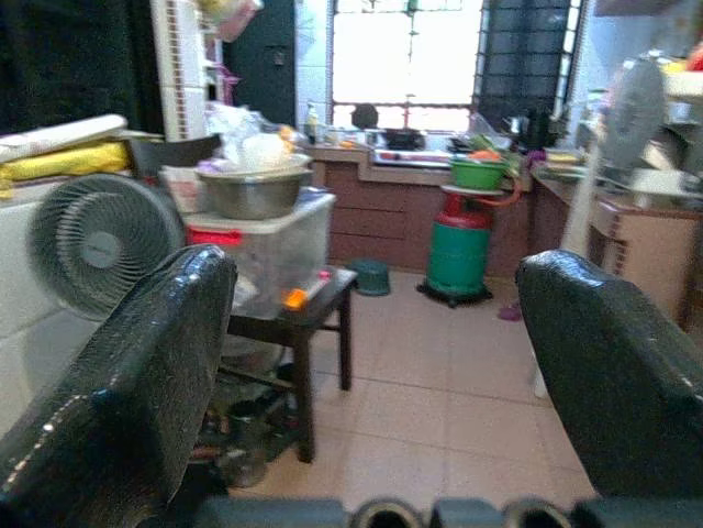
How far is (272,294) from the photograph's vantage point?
105.0 centimetres

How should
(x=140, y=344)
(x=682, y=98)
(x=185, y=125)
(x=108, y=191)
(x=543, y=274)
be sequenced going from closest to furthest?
(x=140, y=344) → (x=543, y=274) → (x=108, y=191) → (x=682, y=98) → (x=185, y=125)

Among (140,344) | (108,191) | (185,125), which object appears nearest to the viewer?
(140,344)

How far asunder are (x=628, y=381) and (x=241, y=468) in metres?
1.207

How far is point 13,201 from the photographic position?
2.712ft

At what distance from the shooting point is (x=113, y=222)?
75.0 centimetres

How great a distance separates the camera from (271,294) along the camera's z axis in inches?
41.36

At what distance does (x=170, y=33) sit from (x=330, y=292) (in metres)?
0.794

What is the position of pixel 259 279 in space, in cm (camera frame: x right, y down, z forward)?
(-21.6, 5.0, 103.9)

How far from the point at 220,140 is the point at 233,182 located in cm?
43.3

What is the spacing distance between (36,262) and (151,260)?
0.191 metres

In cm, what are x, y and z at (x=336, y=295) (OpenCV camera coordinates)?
(-4.3, 10.2, 122.8)

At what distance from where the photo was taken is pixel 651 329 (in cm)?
6.6

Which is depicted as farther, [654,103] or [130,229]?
[654,103]

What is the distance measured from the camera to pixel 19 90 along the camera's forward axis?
2.890 ft

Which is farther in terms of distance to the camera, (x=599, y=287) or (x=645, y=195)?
(x=645, y=195)

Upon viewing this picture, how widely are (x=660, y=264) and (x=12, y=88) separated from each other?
143.6cm

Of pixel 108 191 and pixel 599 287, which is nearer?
pixel 599 287

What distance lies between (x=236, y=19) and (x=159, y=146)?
0.609m

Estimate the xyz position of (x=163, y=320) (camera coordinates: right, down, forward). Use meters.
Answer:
(-0.029, 0.009, 0.067)

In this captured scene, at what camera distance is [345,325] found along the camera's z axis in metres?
1.411

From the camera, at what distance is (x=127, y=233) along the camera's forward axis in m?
0.748

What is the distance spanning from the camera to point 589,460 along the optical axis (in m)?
0.077
